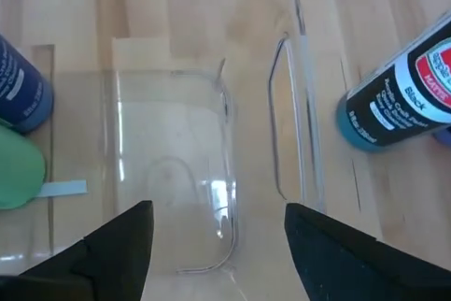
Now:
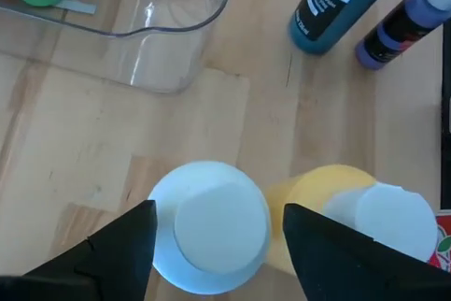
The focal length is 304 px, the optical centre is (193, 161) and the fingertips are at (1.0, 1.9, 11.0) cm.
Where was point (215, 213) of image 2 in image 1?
out of view
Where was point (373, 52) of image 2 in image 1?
out of view
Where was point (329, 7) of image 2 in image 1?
[415, 125]
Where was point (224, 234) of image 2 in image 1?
out of view
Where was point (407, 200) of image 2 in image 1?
out of view
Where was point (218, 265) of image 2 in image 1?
out of view
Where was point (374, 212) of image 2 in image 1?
out of view
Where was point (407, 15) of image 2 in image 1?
out of view
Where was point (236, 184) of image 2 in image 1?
out of view
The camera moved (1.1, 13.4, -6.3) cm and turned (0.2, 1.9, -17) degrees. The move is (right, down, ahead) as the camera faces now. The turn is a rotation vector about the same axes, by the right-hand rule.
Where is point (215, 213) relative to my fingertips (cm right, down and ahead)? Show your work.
Match in image 1: out of view, so can't triangulate
Estimated depth: about 10.8 cm
Right of the camera = (x - centre x) * depth / focal length = (215 - 193) * 10.8 / 304 = 0.8 cm
Down from the camera = (y - centre y) * depth / focal length = (213 - 161) * 10.8 / 304 = 1.8 cm
From the fingertips = (right, down, depth) - fingertips = (0.8, 1.8, 10.8) - (1.0, 1.9, 11.0) = (-0.2, -0.1, -0.2) cm
Is that point where the fingertips would close? yes
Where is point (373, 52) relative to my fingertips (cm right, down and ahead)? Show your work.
Match in image 1: out of view, so can't triangulate
Estimated depth: about 26.9 cm
Right of the camera: about 16.2 cm
Down from the camera: about -9.8 cm
From the fingertips = (right, down, depth) - fingertips = (16.2, -9.8, 26.9) - (1.0, 1.9, 11.0) = (15.2, -11.7, 15.9) cm
Is that point where the fingertips would close? no
